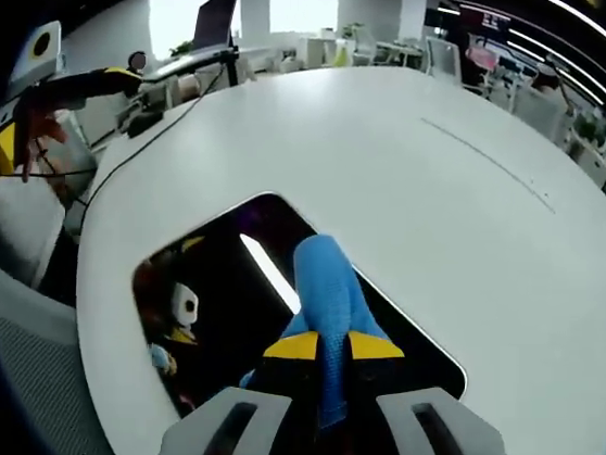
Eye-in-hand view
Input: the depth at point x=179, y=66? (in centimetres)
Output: 49.5 centimetres
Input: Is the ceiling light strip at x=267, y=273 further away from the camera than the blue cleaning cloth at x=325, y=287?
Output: Yes
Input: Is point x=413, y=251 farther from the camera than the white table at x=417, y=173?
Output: No
